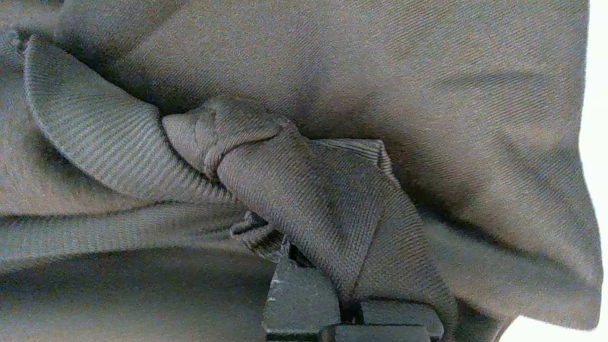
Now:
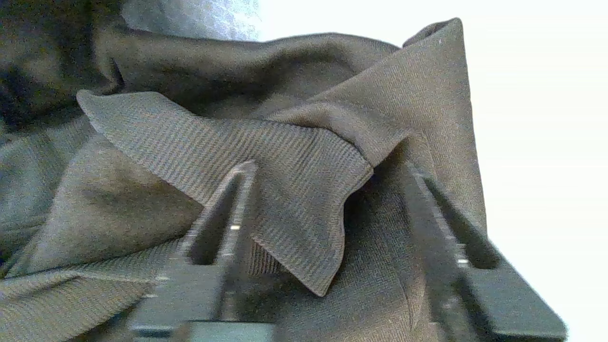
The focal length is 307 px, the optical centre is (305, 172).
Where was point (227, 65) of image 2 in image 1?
out of view
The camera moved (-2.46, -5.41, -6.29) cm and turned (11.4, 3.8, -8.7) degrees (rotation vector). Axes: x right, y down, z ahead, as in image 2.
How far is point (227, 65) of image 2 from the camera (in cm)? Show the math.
In image 1: out of view, so can't triangulate
Depth by eye ≈ 14.9 cm
